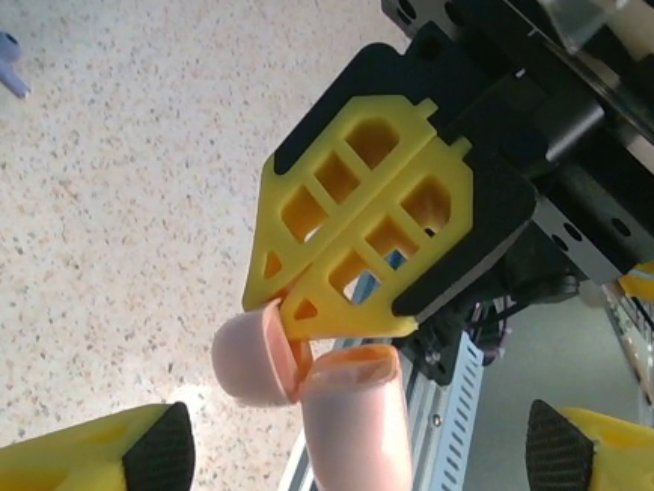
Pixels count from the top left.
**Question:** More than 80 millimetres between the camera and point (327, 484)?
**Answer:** Yes

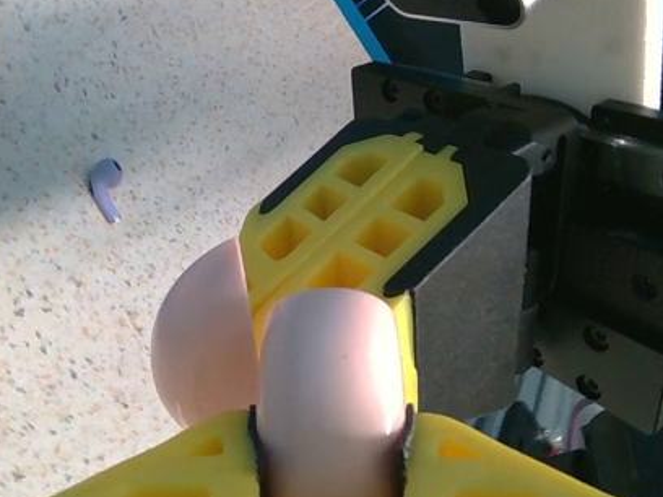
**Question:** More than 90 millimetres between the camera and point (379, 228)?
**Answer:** Yes

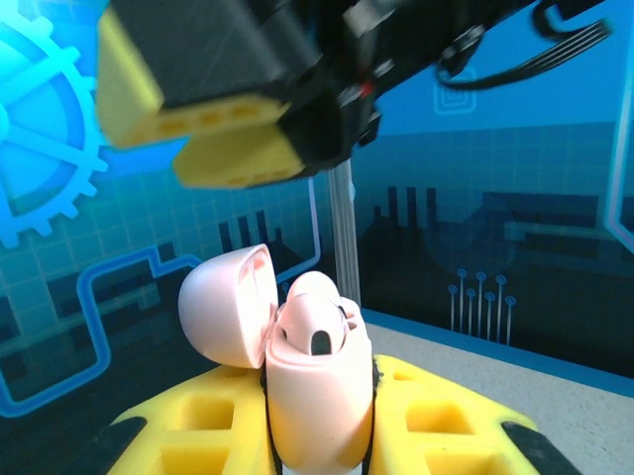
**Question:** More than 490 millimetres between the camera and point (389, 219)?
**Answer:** Yes

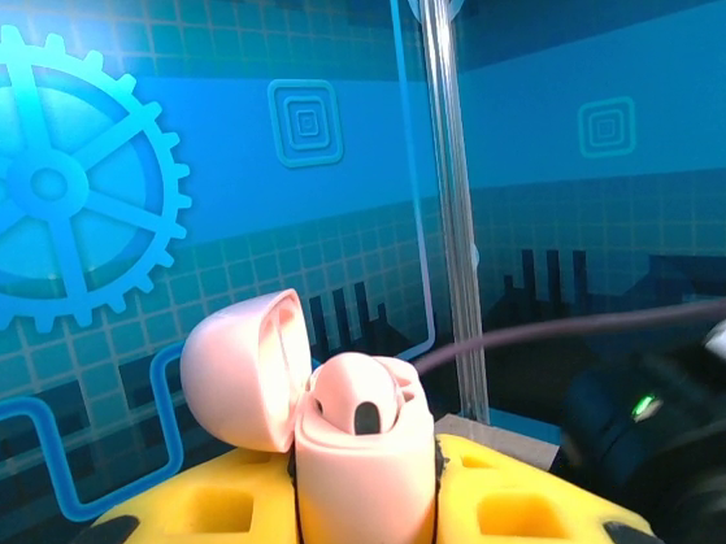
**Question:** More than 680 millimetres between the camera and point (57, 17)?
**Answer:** No

